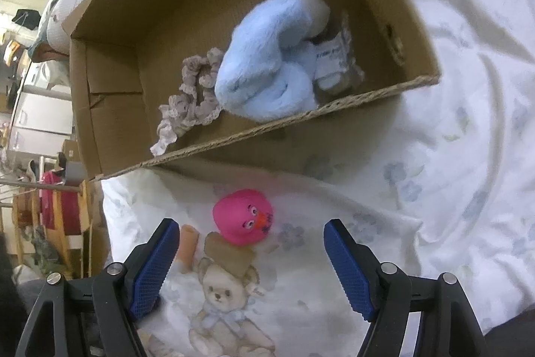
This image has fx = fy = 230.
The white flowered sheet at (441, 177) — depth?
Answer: roughly 116 millimeters
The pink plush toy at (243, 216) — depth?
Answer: roughly 157 millimeters
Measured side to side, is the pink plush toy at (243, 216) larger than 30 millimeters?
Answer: yes
